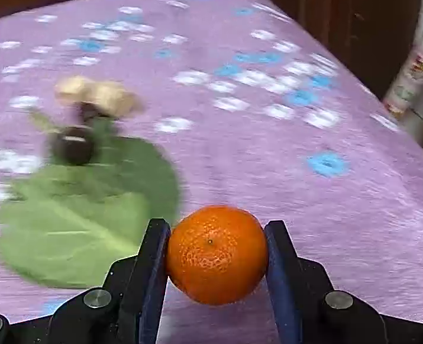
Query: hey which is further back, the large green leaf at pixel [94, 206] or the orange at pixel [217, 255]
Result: The large green leaf lies farther out.
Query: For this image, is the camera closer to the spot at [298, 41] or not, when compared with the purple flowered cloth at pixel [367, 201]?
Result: no
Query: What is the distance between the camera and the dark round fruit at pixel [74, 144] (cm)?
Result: The depth is 23.3 cm.
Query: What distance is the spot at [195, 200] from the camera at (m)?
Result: It's about 0.218 m away.
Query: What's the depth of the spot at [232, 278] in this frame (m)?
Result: It's 0.103 m away.
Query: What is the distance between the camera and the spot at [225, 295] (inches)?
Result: 4.1 in or so.
